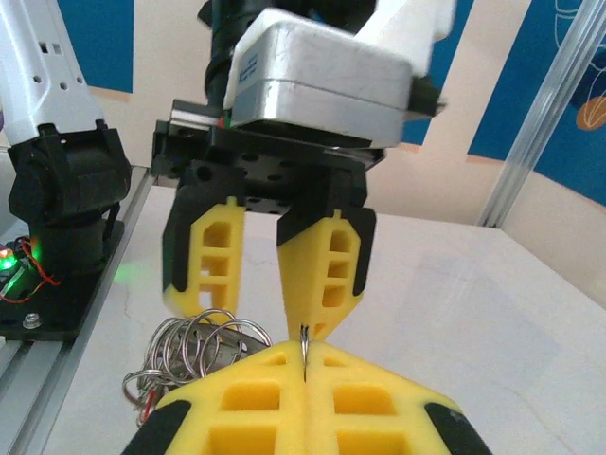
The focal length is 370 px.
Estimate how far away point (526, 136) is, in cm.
75.6
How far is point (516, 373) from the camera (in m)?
0.398
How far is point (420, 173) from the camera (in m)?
0.769
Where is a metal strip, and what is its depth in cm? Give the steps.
Location: (575, 54)
Endpoints: (531, 107), (558, 120)
Apparent span = sqrt((558 - 531)**2 + (120 - 107)**2) = 30 px
Physical span ~ 5.7 cm
Depth = focal length * physical span / apparent span = 370 * 5.7 / 30 = 70.3 cm
